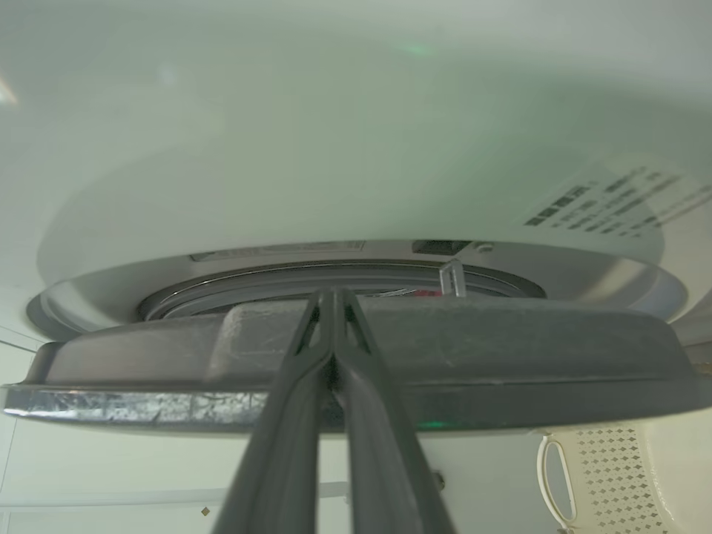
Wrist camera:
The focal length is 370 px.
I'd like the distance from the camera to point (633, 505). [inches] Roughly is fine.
16

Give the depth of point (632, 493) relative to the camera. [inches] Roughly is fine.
16

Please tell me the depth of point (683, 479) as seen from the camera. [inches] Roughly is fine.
15

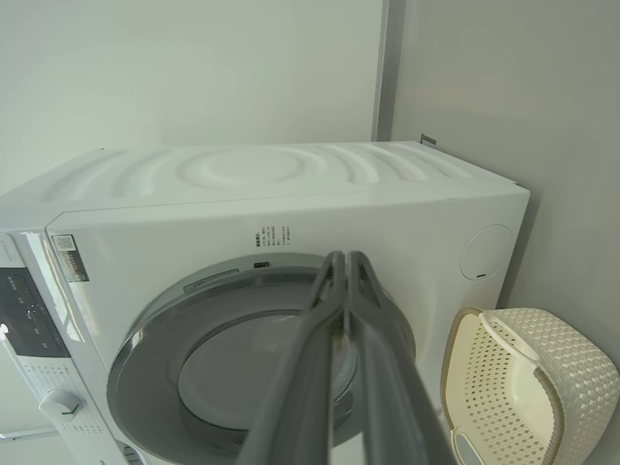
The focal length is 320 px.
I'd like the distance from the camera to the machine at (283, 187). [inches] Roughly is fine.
19

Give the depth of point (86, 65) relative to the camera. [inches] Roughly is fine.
31

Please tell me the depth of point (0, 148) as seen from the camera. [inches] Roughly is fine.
32

